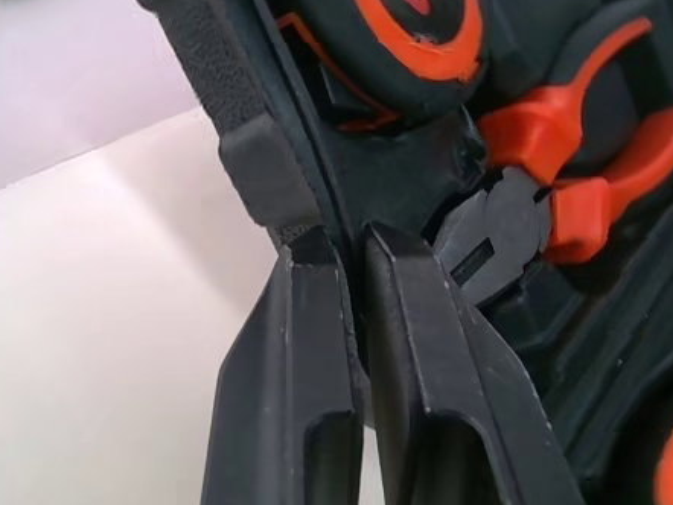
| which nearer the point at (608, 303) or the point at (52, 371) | point at (608, 303) |
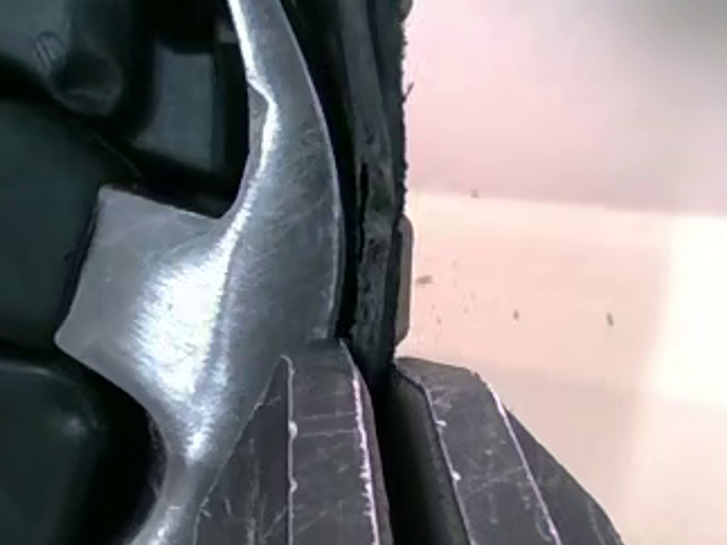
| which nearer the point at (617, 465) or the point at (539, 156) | point at (617, 465) |
